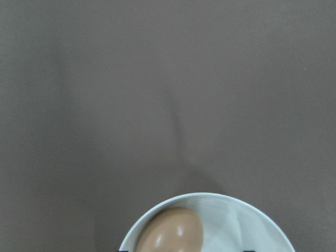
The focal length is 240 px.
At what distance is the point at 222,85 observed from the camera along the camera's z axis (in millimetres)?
211

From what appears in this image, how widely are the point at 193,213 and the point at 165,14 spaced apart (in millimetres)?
172

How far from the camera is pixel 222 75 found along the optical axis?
0.696ft

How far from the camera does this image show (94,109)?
0.219 metres

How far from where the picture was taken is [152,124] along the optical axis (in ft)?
0.701

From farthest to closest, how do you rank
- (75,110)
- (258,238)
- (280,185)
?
1. (75,110)
2. (280,185)
3. (258,238)

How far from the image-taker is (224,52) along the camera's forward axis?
0.701ft

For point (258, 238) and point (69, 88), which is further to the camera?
point (69, 88)

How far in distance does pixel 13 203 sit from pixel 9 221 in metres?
0.016

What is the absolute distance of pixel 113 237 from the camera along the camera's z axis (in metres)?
0.208

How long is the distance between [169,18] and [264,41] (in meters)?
0.087

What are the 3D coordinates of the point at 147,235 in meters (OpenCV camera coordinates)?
(-0.014, 0.074, 0.166)

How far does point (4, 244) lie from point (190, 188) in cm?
17.2

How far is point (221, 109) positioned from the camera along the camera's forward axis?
0.688ft

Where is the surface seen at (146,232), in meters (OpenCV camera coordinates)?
(-0.015, 0.072, 0.168)

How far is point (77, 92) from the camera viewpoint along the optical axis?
22.2 cm

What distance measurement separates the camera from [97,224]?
21.0cm

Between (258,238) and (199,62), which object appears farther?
(199,62)

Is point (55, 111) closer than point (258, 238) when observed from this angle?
No

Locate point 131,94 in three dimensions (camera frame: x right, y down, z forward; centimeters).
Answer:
(-3.3, -2.9, 21.7)

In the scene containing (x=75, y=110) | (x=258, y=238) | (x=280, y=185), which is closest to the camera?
(x=258, y=238)

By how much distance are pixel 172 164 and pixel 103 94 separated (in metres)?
0.088

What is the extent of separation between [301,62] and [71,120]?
20.7 centimetres
